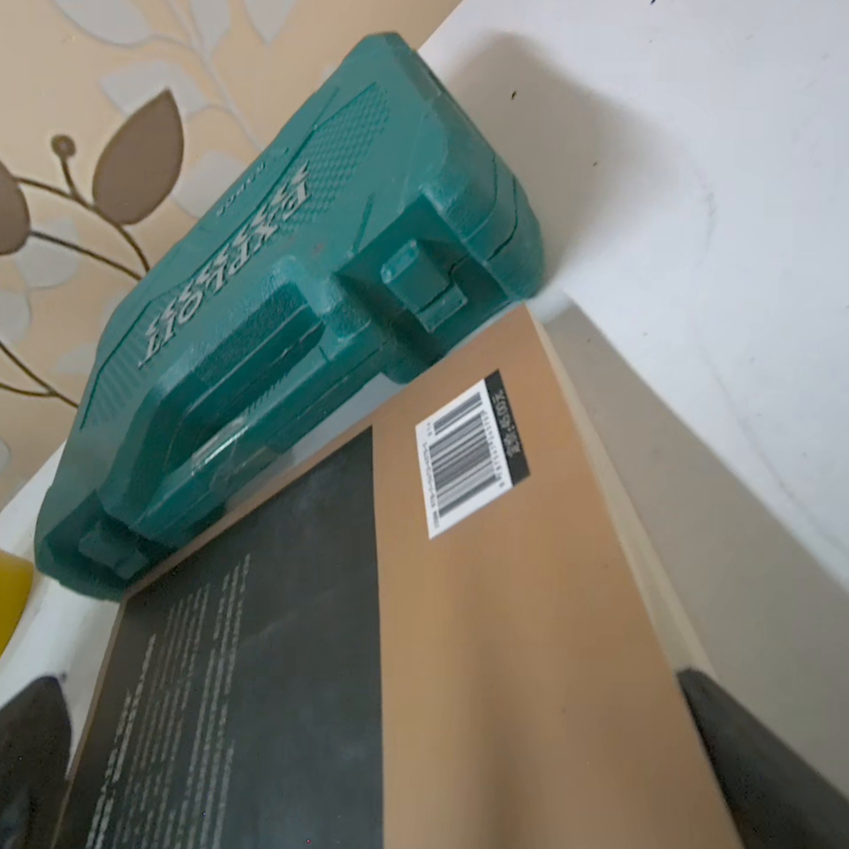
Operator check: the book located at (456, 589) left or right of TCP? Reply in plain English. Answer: In the photo, the book located at (456, 589) is found to the right of the gripper.
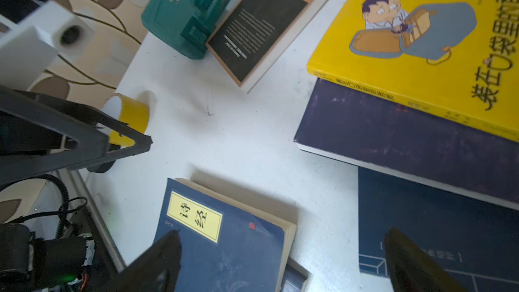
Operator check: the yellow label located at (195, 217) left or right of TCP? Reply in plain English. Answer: In the photo, the yellow label located at (195, 217) is found to the left of the gripper.
